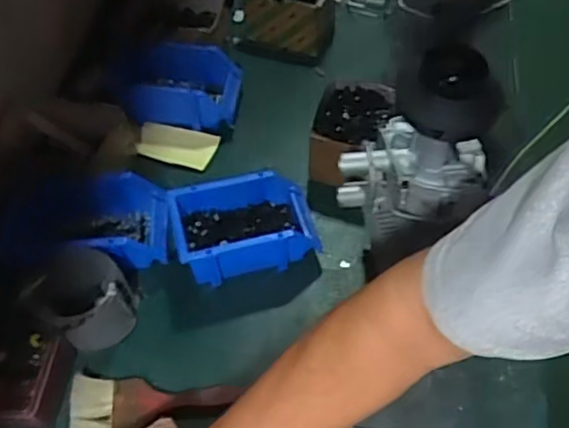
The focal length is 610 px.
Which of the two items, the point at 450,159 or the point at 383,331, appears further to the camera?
the point at 450,159

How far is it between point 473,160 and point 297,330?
31.5cm

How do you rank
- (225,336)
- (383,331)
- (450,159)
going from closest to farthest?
1. (383,331)
2. (450,159)
3. (225,336)

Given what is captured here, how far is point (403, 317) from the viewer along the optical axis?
39.7 cm

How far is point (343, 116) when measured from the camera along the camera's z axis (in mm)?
925

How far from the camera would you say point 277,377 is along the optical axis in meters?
0.435

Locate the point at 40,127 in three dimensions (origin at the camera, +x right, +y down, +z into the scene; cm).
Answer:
(-32.7, -11.5, 89.9)

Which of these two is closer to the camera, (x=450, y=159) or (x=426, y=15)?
(x=450, y=159)

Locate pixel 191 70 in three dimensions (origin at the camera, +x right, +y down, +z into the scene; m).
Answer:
(-0.147, -0.234, 1.057)

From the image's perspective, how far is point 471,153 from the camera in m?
0.656

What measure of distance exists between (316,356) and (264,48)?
0.830m

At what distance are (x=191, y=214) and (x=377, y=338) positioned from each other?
1.617 feet

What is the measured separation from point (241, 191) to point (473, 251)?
1.837 feet

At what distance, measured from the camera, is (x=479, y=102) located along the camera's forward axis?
0.545m

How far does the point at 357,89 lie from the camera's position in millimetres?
951

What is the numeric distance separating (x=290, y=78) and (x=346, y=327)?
72.9 cm

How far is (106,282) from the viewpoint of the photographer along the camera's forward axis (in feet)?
2.490

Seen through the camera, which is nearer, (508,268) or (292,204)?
(508,268)

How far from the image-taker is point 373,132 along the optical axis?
3.022 feet

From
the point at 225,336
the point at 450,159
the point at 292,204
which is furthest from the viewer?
the point at 292,204

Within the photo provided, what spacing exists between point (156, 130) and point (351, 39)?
512 mm

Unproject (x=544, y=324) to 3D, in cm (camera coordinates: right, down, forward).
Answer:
(13.3, 5.6, 29.3)

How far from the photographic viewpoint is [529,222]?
0.283 meters
